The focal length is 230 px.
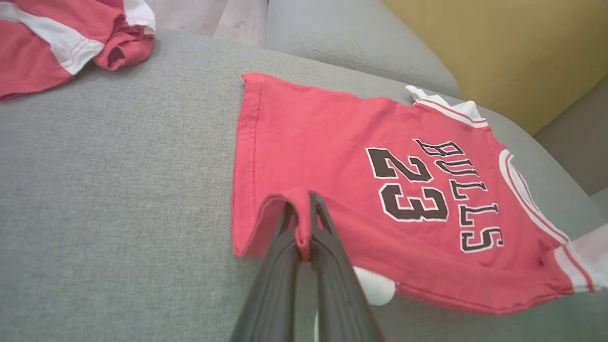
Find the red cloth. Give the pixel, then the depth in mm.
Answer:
[285,143], 234 mm

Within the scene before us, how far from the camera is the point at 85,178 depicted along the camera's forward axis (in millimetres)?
163

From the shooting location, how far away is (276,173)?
0.21 meters

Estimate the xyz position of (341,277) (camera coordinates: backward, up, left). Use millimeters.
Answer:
(-66, -27, -11)

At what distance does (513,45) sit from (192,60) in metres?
0.81

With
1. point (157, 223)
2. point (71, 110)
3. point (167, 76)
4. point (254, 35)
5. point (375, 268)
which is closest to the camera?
point (375, 268)

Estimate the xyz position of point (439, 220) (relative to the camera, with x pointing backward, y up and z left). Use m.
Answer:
(-0.235, -0.040, -0.139)

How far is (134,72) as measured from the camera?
0.24 metres

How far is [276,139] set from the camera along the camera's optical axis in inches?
9.17

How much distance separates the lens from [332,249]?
0.07m

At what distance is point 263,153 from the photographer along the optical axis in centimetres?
21.8

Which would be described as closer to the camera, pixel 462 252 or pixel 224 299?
pixel 224 299

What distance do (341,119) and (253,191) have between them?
14.9cm

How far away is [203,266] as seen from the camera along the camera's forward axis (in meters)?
0.16

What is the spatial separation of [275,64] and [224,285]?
310 millimetres

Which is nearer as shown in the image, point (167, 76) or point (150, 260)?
point (150, 260)

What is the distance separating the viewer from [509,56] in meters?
0.61

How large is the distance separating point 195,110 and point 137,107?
0.05 m
